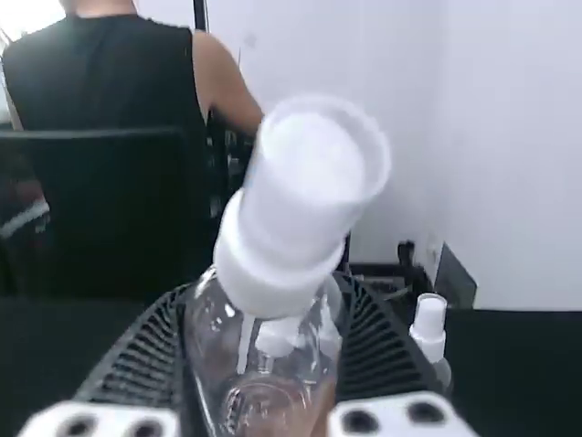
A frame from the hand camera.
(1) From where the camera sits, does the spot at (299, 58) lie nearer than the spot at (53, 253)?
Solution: No
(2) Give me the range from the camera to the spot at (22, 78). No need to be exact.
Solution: 71 cm
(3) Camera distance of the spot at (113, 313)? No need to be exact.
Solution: 44 cm
